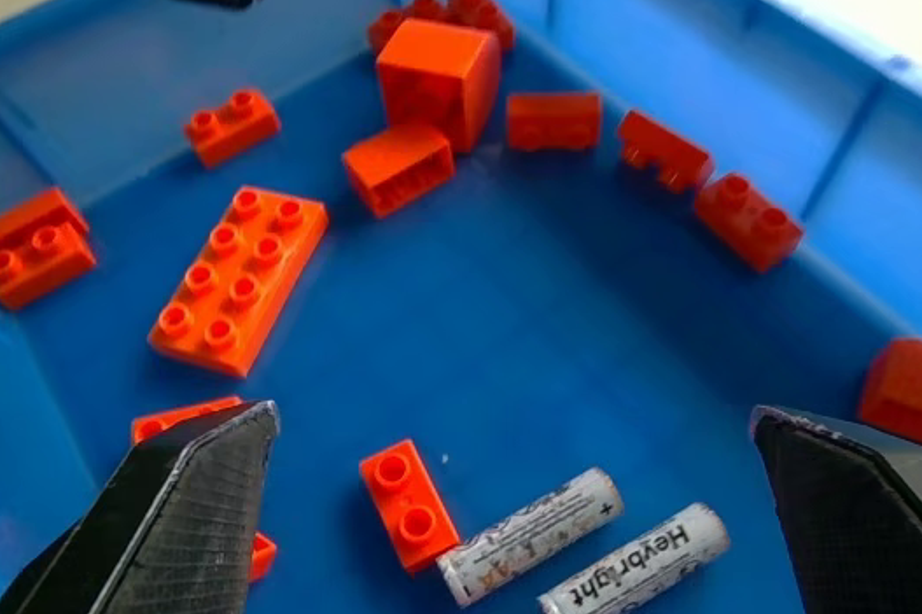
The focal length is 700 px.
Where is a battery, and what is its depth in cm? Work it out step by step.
Location: (546, 525)
Edges: (448, 584), (614, 486)
Apparent size = sqrt((614 - 448)^2 + (584 - 486)^2) = 193 px
True size ≈ 4.5 cm
Distance = focal length * true size / apparent size = 700 * 4.5 / 193 = 16.3 cm
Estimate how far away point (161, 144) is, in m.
0.237
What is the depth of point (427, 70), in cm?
21.0
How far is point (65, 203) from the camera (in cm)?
22.0
